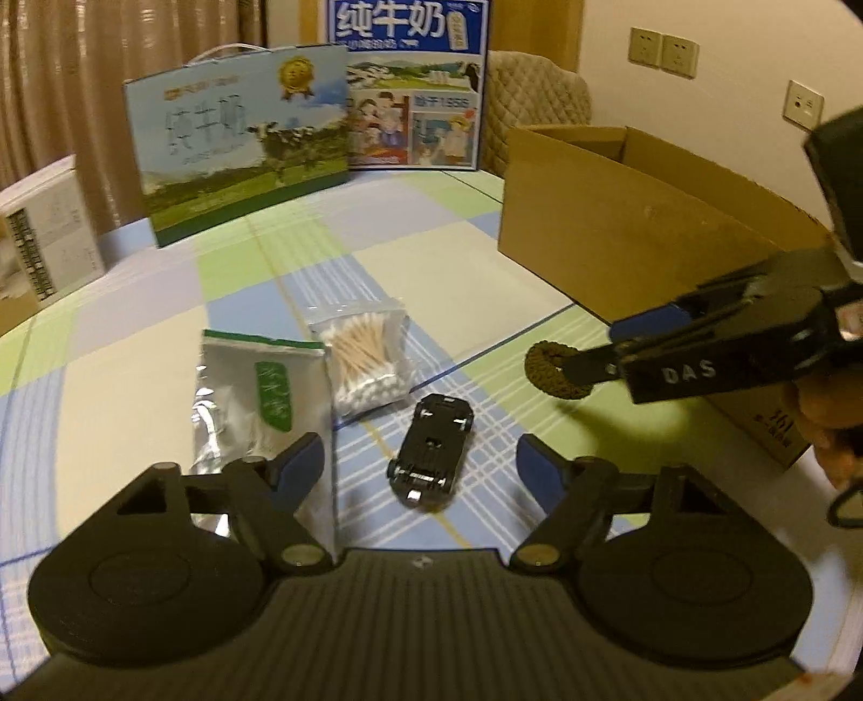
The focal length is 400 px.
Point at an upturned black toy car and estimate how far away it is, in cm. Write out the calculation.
Position in the image: (431, 450)
Edges: (401, 442), (463, 461)
Size in pixels = sqrt((463 - 401)^2 + (461 - 442)^2) = 65 px
True size ≈ 3.3 cm
Depth = focal length * true size / size in pixels = 400 * 3.3 / 65 = 20.3 cm
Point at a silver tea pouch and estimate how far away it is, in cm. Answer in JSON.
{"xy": [259, 399], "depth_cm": 18.9}
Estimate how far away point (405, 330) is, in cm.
30.0
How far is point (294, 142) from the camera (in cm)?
43.6
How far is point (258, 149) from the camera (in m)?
0.410
